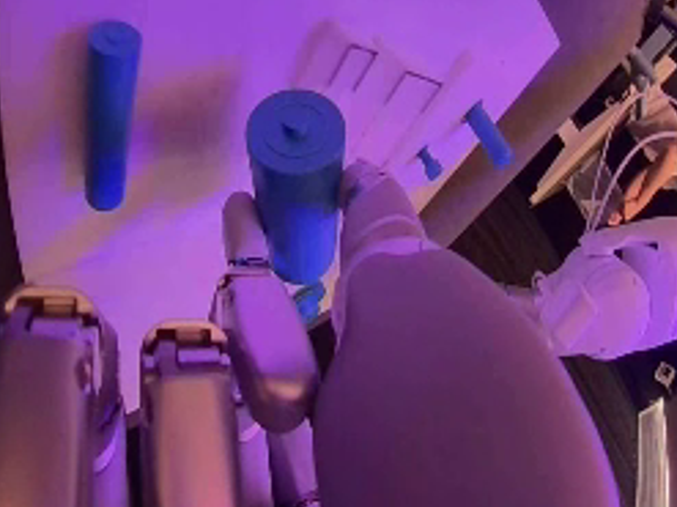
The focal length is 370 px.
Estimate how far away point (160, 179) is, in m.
0.137
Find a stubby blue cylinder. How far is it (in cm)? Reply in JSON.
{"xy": [113, 47], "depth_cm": 7.5}
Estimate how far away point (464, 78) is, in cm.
22.3
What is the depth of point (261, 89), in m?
0.135
